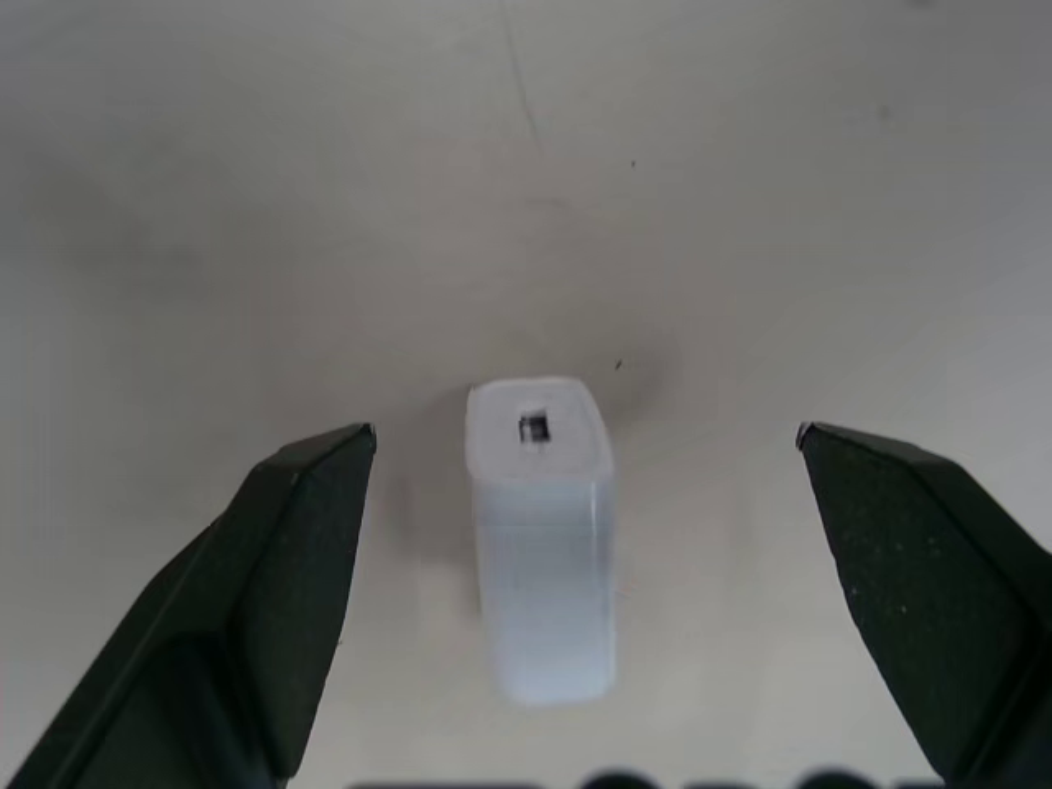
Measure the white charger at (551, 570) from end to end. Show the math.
True span ≈ 5.7 cm
Endpoints: (531, 380), (565, 701)
Span in the image = √((565 - 531)² + (701 - 380)²) = 323 px
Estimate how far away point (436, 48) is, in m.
0.107
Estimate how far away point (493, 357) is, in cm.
13.1
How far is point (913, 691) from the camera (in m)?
0.075
